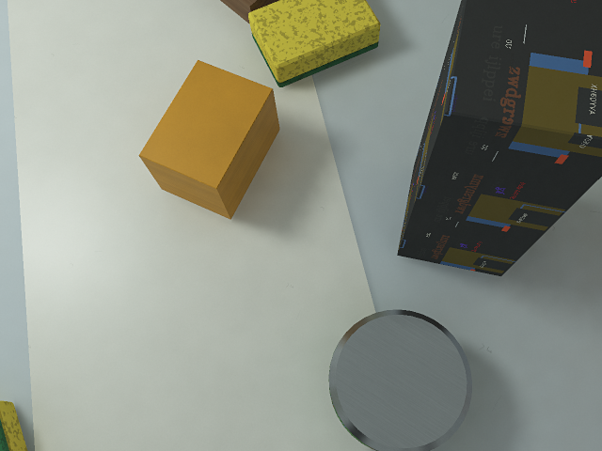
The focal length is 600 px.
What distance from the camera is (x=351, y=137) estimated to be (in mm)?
451

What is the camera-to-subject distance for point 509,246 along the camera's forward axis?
35.4 centimetres

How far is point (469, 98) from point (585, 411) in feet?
0.80

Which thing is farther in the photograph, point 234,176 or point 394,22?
point 394,22

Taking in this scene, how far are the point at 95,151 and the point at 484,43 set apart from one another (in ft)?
1.03

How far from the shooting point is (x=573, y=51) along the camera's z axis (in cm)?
24.3

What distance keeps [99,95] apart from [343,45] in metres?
0.20

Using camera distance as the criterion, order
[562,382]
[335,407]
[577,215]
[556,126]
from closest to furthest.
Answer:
[556,126] → [335,407] → [562,382] → [577,215]

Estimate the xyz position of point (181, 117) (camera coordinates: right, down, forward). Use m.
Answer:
(-0.080, -0.072, 0.398)

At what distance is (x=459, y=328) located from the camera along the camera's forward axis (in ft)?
1.31

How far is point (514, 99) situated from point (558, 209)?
8.2cm

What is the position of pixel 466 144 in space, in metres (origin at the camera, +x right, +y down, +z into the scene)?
(0.070, -0.035, 0.256)

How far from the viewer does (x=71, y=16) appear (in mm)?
502

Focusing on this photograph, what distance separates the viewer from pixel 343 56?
0.47 m

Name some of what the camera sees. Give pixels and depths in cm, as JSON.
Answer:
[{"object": "block", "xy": [213, 138], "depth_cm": 39.1}, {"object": "can", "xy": [400, 381], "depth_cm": 35.4}, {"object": "sponge", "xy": [312, 35], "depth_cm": 44.8}]

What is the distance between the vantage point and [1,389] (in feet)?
1.31

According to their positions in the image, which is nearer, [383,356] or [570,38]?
[570,38]

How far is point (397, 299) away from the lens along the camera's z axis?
40.7 cm
